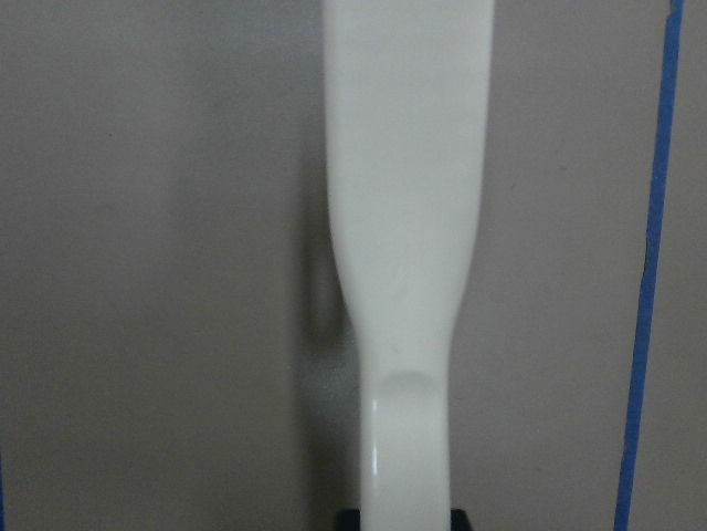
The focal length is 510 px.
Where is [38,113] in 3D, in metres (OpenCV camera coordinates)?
(-0.180, -0.085, 0.289)

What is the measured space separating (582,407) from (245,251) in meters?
0.240

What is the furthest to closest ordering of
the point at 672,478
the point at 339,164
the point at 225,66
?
the point at 672,478 > the point at 225,66 > the point at 339,164

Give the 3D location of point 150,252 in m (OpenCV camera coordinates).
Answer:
(-0.121, -0.007, 0.303)

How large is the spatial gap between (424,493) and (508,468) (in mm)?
223

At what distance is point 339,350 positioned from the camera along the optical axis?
0.319 metres

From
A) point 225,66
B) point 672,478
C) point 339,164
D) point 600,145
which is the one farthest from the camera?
point 672,478

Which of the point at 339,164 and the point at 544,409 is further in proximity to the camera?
the point at 544,409

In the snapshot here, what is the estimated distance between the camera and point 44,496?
12.43 inches

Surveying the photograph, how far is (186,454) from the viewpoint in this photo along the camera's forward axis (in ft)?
1.048

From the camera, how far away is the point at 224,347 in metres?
0.314

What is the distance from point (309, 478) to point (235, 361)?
0.295 ft

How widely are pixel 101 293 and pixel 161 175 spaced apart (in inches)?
3.13

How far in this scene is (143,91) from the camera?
29.2 cm

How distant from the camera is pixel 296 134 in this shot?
0.301 metres

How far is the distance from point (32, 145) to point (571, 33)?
0.322m

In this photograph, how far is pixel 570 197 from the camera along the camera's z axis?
318 millimetres

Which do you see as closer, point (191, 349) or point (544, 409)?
point (191, 349)

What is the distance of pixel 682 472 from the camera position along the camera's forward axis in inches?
13.67

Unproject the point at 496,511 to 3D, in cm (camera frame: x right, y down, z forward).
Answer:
(9.4, 16.5, 34.0)

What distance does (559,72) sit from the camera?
0.308 m

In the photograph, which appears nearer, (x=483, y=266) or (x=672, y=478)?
(x=483, y=266)

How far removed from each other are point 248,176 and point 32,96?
12.7 cm
